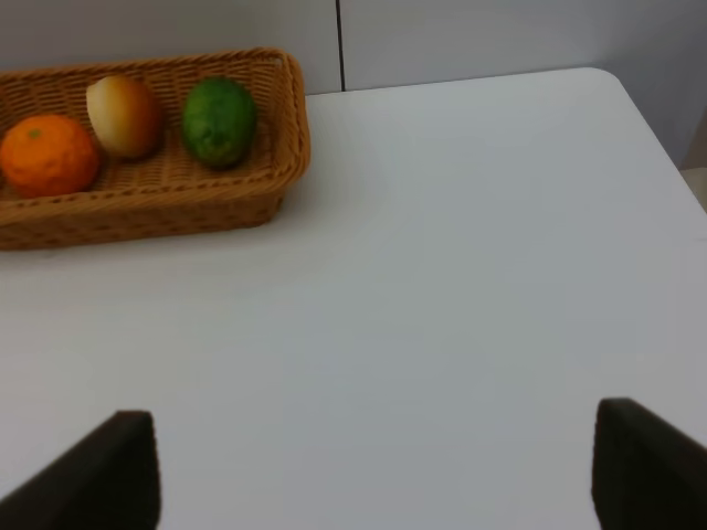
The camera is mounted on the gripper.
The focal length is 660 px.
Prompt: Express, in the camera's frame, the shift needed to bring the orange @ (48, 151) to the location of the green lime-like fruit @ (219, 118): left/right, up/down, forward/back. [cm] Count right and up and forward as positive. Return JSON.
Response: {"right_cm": 11.9, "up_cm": 2.7, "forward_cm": 1.1}

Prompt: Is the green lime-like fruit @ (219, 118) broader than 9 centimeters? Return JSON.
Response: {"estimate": false}

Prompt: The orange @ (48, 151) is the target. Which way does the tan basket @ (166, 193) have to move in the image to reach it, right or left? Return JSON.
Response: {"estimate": "left"}

